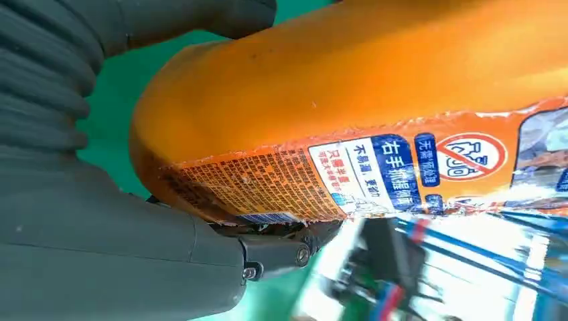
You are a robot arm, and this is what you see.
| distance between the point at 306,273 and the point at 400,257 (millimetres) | 416 |
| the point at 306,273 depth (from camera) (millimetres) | 679 |
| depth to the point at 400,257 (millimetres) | 934 |
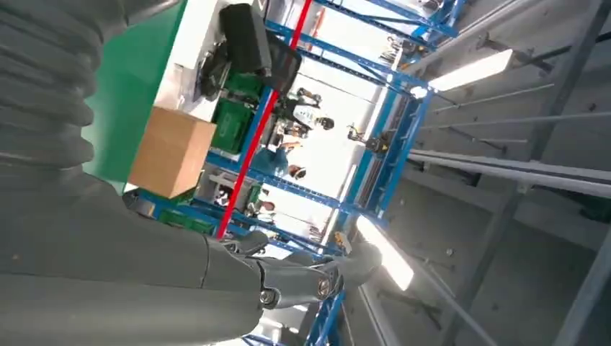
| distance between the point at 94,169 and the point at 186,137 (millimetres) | 222 |
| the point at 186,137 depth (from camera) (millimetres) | 785 |
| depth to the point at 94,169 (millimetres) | 621 |
